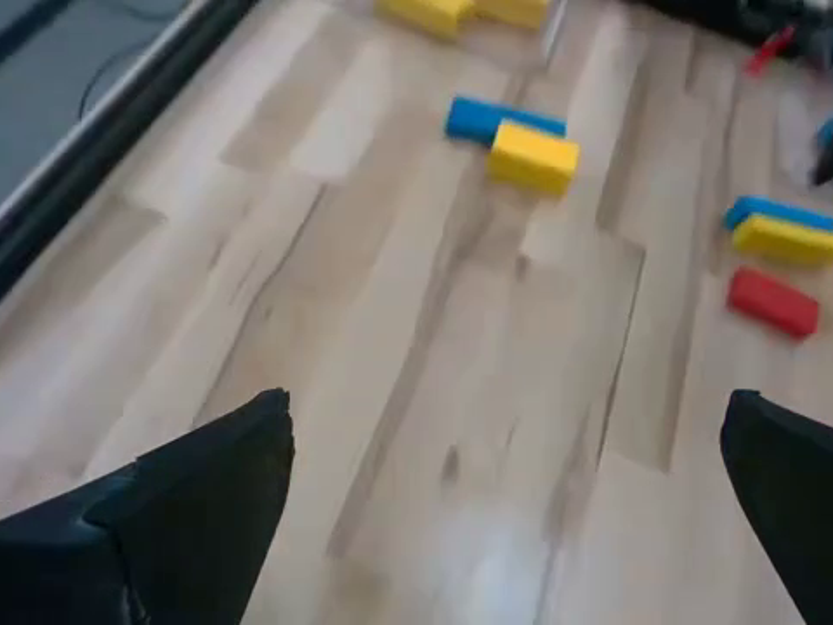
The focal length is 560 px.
Input: If the box drawn around the yellow block at pixel [531, 158] is expanded until it covers the red block at pixel [762, 297] too, which vertical edge of the box stays where it was, the right or left one?
Output: Left
Input: From the viewpoint of someone standing in front of the camera but facing toward the lens, on which side, right or left, does the blue block at pixel [478, 115] sit relative to the red block at pixel [762, 297]?
Output: Right
